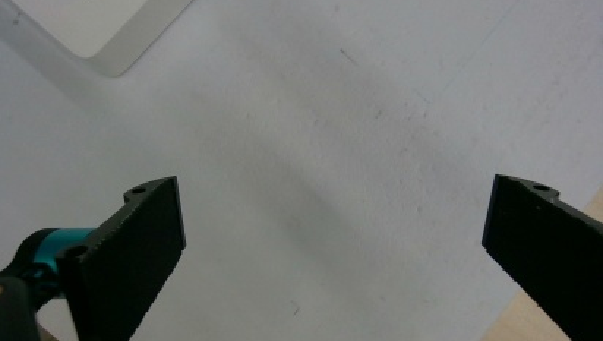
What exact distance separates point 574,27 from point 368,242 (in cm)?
19.4

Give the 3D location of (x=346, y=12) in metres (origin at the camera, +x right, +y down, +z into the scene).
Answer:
(0.028, -0.098, 0.195)

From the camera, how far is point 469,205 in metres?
0.20

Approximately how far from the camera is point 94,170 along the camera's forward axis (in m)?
0.18

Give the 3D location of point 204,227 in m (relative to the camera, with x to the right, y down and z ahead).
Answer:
(-0.057, 0.033, 0.185)

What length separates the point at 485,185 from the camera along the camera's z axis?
7.84 inches

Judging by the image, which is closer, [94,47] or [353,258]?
[94,47]

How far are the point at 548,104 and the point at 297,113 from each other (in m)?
0.16

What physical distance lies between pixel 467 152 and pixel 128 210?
19.2 cm

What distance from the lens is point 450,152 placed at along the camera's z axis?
0.20 meters

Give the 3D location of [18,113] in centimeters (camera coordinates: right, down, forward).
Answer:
(-16.2, -3.3, 17.9)

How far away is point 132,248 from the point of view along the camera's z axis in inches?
2.84

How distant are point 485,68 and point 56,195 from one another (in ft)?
0.89

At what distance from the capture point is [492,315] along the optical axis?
0.647 feet

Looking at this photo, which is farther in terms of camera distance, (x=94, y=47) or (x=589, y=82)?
(x=589, y=82)

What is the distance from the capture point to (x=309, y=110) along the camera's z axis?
19.2 centimetres

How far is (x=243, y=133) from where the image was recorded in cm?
18.8

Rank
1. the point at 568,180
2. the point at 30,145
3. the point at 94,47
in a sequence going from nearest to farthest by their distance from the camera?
1. the point at 94,47
2. the point at 30,145
3. the point at 568,180

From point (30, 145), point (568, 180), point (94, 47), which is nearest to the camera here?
point (94, 47)

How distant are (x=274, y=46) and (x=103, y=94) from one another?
10.4cm

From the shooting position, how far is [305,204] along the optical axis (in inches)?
7.49

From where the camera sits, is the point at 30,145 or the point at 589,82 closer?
the point at 30,145

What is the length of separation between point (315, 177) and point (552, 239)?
5.07 inches
